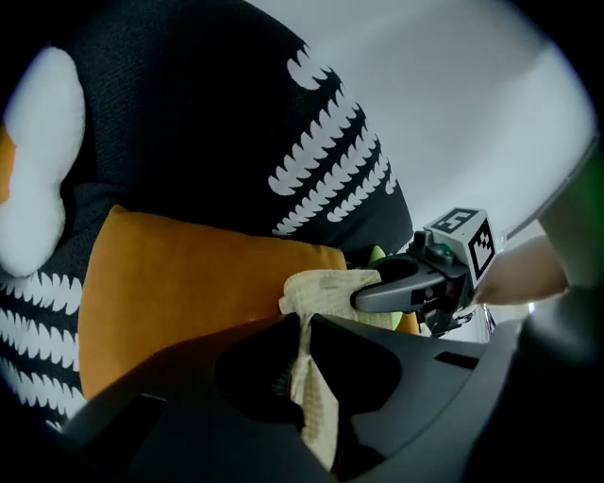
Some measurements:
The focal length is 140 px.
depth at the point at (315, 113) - 14.0 cm
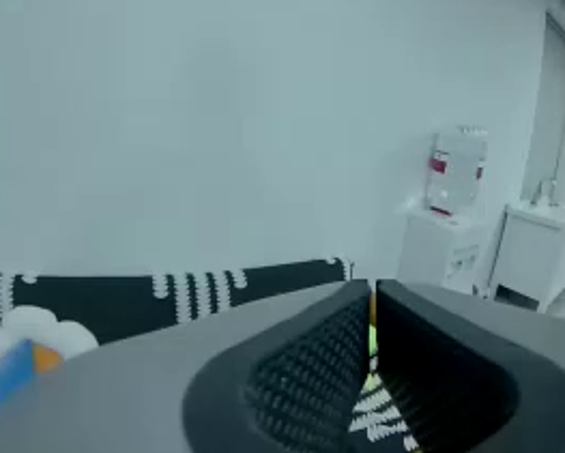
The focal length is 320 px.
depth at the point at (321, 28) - 101.4 cm
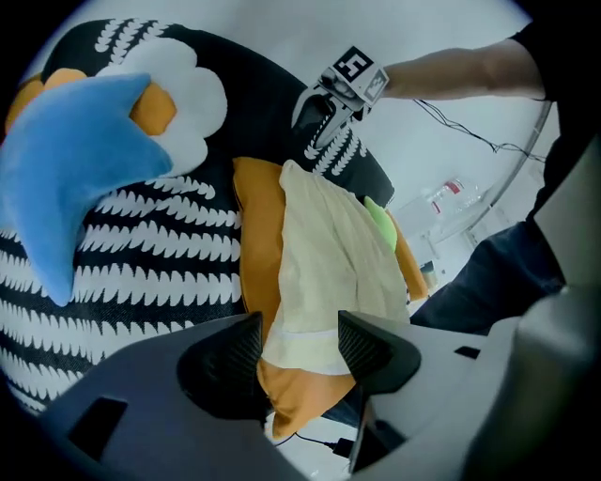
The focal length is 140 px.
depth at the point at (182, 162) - 20.7 cm
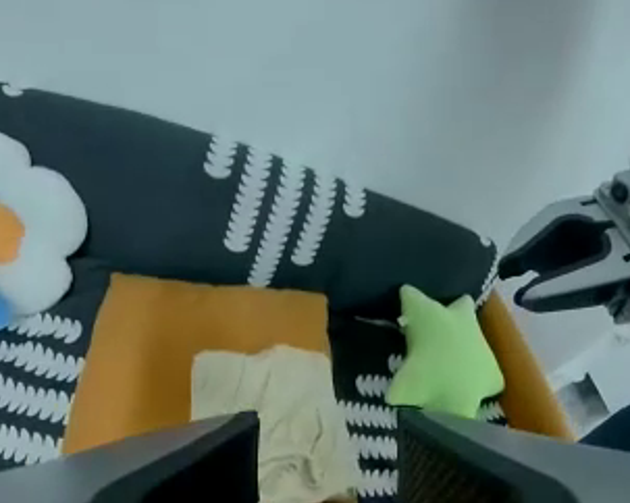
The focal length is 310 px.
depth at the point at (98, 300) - 51.1 cm
